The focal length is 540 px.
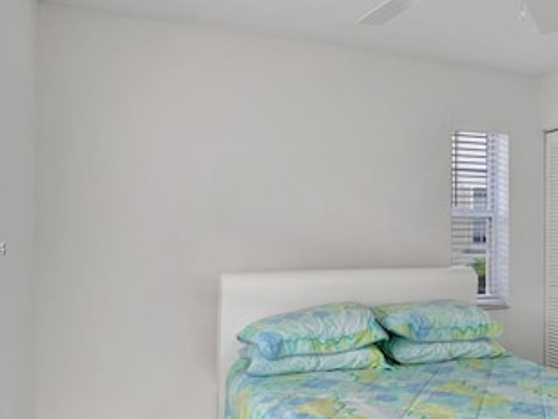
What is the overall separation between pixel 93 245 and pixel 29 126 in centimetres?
66

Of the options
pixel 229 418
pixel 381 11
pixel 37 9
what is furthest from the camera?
pixel 37 9

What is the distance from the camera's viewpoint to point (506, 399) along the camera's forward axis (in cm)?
198

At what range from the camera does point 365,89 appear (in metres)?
3.45

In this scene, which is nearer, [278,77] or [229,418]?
[229,418]

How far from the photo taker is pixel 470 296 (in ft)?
10.7

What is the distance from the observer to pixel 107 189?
304 cm

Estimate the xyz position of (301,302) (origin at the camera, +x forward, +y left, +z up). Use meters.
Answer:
(2.92, -0.14, -0.51)

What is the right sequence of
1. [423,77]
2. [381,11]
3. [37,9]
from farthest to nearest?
[423,77] → [37,9] → [381,11]

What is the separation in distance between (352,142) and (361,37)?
0.62 metres

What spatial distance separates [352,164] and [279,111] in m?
0.55

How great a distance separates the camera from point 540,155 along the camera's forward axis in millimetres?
3757

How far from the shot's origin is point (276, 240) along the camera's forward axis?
10.6 ft

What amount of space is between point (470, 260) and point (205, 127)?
1.99 metres

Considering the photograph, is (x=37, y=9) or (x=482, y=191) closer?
(x=37, y=9)

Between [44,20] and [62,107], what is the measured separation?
44 cm

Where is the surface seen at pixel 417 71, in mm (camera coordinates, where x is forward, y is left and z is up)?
(3554, -936, 909)

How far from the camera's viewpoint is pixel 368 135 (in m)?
3.44

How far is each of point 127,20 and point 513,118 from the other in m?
2.58

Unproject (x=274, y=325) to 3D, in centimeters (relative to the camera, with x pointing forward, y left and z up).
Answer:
(257, 1, -56)

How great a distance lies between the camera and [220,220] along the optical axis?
3169mm

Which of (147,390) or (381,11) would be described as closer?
(381,11)

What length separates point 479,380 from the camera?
2286 millimetres
